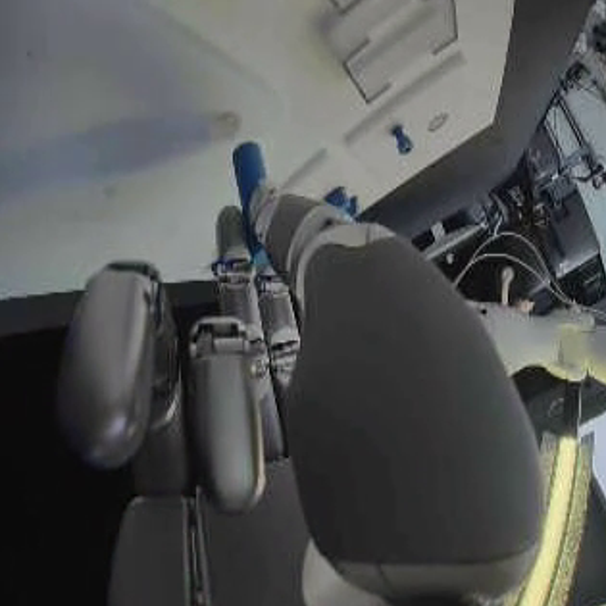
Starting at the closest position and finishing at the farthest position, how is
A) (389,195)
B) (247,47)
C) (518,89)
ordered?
(247,47) < (518,89) < (389,195)

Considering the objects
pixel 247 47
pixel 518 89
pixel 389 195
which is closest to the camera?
pixel 247 47

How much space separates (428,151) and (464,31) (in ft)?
0.473

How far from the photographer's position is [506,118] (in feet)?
0.808

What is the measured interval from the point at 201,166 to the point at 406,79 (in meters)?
0.155

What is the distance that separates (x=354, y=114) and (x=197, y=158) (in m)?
0.116

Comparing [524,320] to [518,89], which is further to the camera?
[524,320]

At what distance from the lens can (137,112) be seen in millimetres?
103

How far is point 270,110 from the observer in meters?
0.143

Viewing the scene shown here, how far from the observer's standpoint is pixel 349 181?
0.253m

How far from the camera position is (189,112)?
0.120m

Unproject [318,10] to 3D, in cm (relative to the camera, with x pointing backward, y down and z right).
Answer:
(-9.4, -11.3, 0.4)

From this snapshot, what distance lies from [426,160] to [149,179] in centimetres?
29.5

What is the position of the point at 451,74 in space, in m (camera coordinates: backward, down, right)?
(-0.149, -0.143, 0.111)

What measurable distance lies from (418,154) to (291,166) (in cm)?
15.6

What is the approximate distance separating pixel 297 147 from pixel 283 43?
79 mm

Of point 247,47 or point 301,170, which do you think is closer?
point 247,47

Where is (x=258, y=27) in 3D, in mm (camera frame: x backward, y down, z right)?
(-94, -102, -23)

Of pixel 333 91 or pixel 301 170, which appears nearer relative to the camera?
pixel 333 91

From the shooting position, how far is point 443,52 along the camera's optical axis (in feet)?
0.435

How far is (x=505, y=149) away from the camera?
1.116 feet

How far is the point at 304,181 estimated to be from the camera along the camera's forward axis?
0.738 feet

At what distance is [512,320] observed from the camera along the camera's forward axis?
37.1cm
